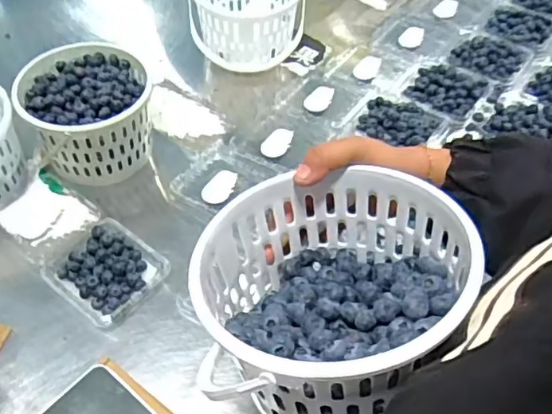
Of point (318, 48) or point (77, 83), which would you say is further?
point (318, 48)

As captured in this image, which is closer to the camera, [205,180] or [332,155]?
[332,155]

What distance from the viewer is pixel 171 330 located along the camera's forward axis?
2.164ft

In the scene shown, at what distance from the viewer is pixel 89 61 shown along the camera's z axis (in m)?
0.790

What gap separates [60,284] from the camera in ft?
2.202

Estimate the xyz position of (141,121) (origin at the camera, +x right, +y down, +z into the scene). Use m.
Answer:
(-0.184, -0.116, 0.767)

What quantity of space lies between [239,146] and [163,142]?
0.387ft

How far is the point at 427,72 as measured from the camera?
0.962 metres

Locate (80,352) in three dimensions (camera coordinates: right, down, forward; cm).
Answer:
(-22.6, 16.8, 62.9)

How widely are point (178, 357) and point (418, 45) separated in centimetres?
72.3

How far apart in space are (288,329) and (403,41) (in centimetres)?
83.7

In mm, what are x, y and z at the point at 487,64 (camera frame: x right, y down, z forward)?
(354, -237, 966)

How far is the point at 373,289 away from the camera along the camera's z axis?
37.6 cm

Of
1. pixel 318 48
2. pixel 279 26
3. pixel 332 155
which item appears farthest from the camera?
pixel 318 48

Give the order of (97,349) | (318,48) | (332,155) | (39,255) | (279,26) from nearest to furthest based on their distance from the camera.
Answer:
(332,155)
(97,349)
(39,255)
(279,26)
(318,48)

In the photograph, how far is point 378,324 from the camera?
0.337 metres

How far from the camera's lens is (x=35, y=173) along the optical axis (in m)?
0.809

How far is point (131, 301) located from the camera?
0.666m

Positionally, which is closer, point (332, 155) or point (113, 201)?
point (332, 155)

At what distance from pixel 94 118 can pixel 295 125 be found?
30.5cm

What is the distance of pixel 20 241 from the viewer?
2.419 feet

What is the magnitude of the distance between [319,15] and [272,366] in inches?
36.65

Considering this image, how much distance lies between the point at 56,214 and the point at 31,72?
0.197m
